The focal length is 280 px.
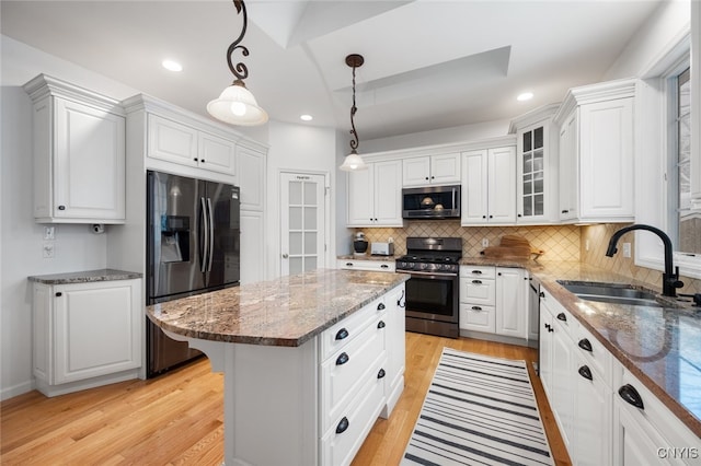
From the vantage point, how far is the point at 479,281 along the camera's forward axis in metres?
3.26

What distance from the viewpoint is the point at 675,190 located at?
1.80 meters

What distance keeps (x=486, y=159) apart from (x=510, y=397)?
8.57ft

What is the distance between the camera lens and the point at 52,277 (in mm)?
2242

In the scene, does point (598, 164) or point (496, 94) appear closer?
point (598, 164)

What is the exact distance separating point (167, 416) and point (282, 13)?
3.05 m

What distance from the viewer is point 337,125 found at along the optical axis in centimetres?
391

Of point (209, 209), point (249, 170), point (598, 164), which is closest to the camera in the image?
point (598, 164)

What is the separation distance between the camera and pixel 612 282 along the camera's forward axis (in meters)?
1.88

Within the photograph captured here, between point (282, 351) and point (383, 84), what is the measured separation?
3.10m

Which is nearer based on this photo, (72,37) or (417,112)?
(72,37)

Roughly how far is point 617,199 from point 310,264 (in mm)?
3262

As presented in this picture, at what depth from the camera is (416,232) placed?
4168mm

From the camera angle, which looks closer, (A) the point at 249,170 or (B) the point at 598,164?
(B) the point at 598,164

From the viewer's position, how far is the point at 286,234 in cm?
386

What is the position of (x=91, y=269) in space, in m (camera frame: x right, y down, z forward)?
(-2.38, 0.34, 2.59)

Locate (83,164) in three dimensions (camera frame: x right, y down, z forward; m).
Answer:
(-2.21, -0.57, 2.33)

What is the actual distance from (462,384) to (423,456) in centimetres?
90

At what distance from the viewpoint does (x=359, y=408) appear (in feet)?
4.95

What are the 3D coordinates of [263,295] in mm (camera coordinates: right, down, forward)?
(-496, 359, 1601)

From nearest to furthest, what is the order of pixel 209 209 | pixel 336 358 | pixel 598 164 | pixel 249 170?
pixel 336 358 → pixel 598 164 → pixel 209 209 → pixel 249 170

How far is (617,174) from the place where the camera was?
2.03 meters

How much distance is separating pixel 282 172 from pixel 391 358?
2826 millimetres
